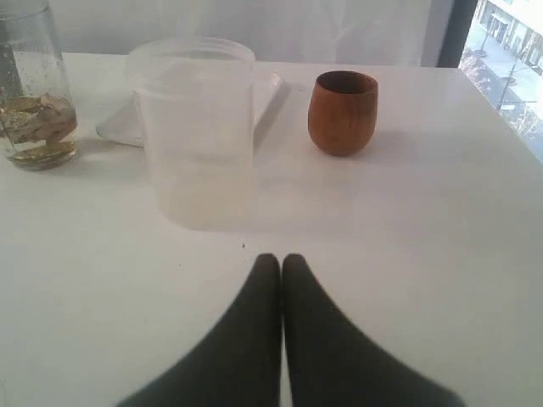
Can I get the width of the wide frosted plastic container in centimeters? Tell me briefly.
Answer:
Just about 8.8 cm.
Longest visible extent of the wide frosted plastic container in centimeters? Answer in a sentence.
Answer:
That's around 16.6 cm.
